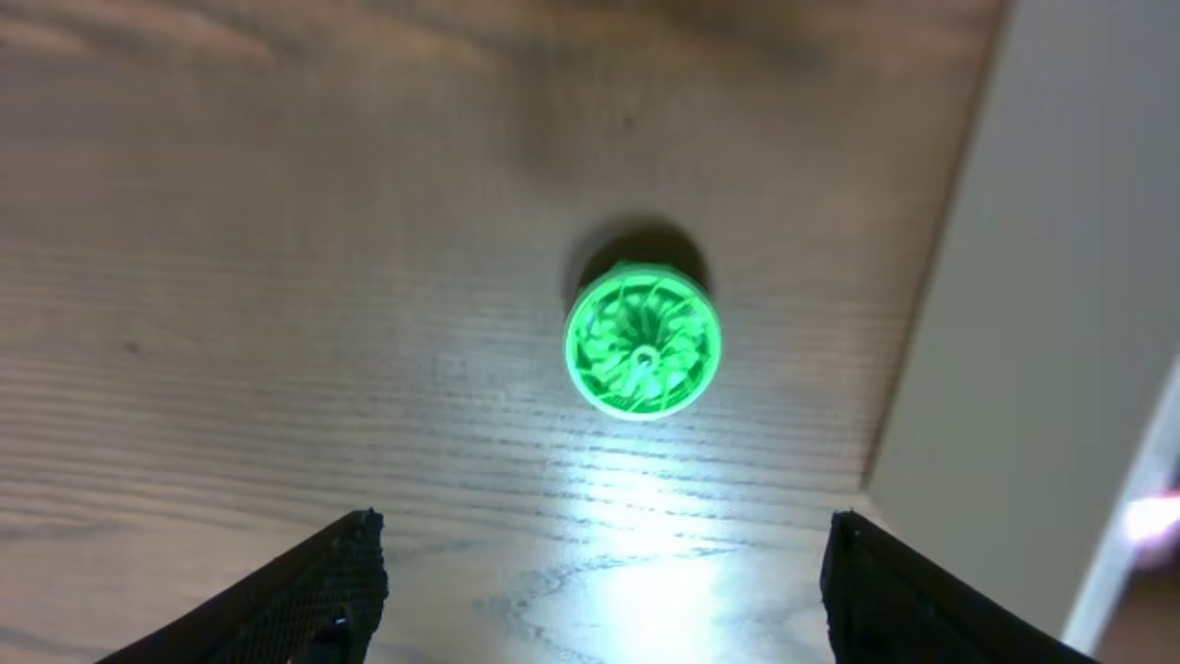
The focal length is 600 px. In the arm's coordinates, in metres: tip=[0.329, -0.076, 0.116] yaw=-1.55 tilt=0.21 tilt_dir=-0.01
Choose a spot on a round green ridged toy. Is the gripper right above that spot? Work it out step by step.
Round green ridged toy: pixel (646, 325)
Where the gripper would land: (589, 357)
Error right in the picture: about 0.018 m
Error up in the picture: about 0.011 m
Picture right, in the arm's axes = (cos(yaw), sin(yaw)) = (cos(-1.55), sin(-1.55)) = (0.021, -1.000)
Picture up, in the arm's axes = (-sin(yaw), cos(yaw)) = (1.000, 0.021)
Move = error right * picture right + error up * picture up = 0.018 * (0.021, -1.000) + 0.011 * (1.000, 0.021) = (0.011, -0.018) m
New position = tip + move = (0.329, -0.076) + (0.011, -0.018) = (0.340, -0.094) m
Length of the move = sqrt(0.011^2 + (-0.018)^2) = 0.021 m
Lined up (within 0.02 m)? 0.021 >= 0.02, so no
